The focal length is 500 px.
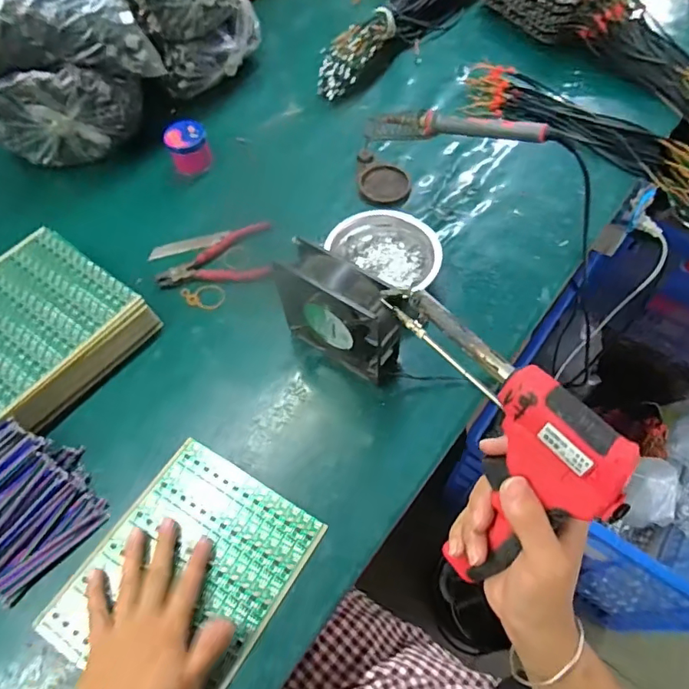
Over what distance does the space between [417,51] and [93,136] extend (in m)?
0.484

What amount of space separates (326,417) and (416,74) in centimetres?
56.0

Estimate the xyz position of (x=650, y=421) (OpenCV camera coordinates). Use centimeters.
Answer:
(60.1, 15.3, 95.1)

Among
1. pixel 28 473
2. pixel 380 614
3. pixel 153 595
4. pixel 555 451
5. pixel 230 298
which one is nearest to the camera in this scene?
pixel 555 451

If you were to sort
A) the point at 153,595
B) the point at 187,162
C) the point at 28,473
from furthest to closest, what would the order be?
the point at 187,162 > the point at 28,473 > the point at 153,595

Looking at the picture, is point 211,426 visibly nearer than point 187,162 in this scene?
Yes

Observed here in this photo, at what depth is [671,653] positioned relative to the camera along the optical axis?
97.1 centimetres

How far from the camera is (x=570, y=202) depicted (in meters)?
0.628

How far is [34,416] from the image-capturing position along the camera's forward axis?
0.503 metres

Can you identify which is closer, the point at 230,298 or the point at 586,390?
the point at 230,298

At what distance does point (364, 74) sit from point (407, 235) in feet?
1.034

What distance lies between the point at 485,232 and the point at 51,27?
0.528 metres

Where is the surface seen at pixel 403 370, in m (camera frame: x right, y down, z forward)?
(0.063, 0.028, 0.524)

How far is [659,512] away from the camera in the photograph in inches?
33.79

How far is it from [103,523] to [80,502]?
1.11 inches

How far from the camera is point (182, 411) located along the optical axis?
0.524 meters

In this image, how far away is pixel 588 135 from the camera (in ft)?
2.233

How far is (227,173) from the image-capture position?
2.310 feet

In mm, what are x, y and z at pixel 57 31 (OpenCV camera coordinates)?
(-306, -334, 569)

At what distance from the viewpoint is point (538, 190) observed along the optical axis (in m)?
0.646

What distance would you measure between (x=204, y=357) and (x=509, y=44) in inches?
27.28

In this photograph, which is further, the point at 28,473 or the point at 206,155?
the point at 206,155

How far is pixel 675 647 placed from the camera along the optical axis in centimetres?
97.1
